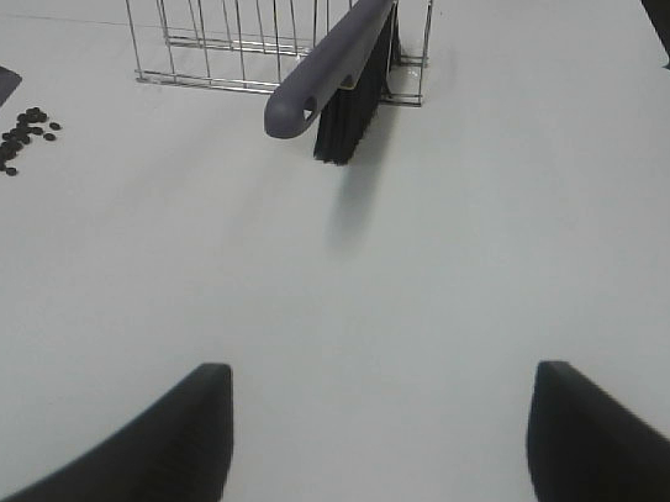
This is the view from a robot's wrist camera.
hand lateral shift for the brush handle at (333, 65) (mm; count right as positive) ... -27
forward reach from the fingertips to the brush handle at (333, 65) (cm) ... 37.2
